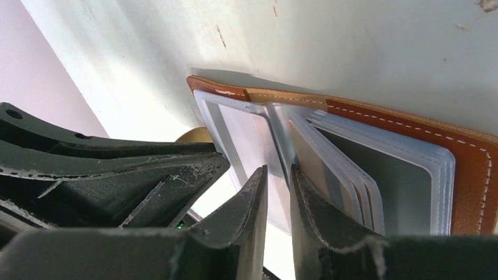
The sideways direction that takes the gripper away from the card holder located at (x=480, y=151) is left.
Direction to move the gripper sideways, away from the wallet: left.
